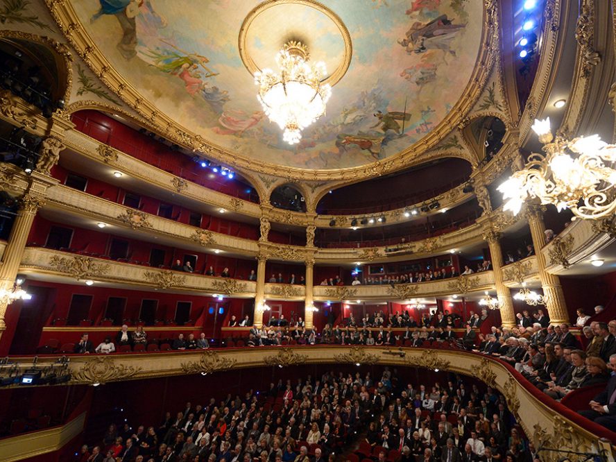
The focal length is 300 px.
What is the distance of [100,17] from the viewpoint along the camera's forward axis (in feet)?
37.4

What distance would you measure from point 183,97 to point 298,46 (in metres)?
6.40

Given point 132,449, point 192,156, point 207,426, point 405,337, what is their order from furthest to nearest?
point 192,156, point 405,337, point 207,426, point 132,449

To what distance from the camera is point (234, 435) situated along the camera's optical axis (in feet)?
36.4

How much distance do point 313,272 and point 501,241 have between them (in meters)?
11.9

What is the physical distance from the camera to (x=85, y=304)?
13.6 m

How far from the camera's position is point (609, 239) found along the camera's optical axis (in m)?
5.94

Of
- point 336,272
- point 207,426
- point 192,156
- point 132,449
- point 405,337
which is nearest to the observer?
point 132,449

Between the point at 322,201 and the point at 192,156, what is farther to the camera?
the point at 322,201

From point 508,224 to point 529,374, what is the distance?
324 inches

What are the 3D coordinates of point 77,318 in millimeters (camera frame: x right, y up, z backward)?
(-9890, -3773, -13259)

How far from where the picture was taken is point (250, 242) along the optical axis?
60.6 ft

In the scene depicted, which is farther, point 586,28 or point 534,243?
point 534,243

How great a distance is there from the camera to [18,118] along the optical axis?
34.9 ft

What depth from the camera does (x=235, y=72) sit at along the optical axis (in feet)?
46.4

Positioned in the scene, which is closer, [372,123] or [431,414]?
[431,414]

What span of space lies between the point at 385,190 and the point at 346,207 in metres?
3.26

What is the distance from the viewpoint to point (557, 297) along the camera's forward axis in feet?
31.1

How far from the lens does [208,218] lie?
1893 cm

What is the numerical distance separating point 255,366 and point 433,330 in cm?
885

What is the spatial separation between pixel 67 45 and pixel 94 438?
14988mm

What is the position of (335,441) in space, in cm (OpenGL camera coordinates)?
(91, -684, -969)

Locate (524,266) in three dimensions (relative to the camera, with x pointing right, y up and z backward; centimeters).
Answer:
(831, -134, -1114)
